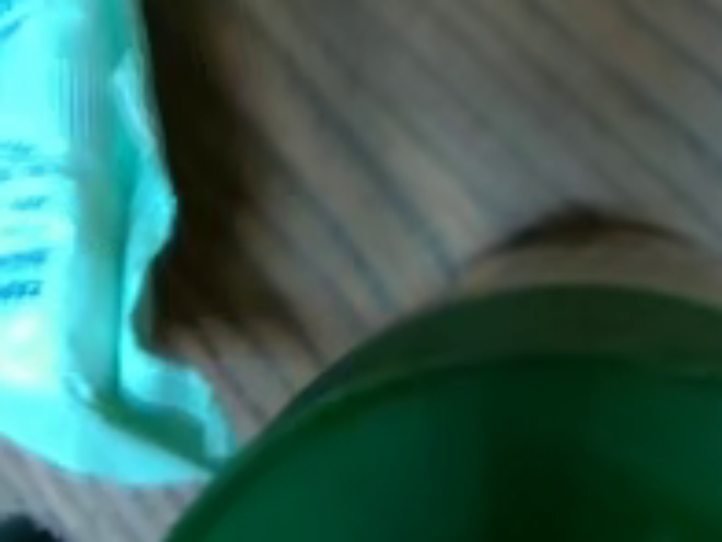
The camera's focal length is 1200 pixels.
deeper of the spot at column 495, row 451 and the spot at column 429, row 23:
The spot at column 429, row 23
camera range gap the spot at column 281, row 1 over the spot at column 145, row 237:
31 millimetres
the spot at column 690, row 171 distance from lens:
154 millimetres
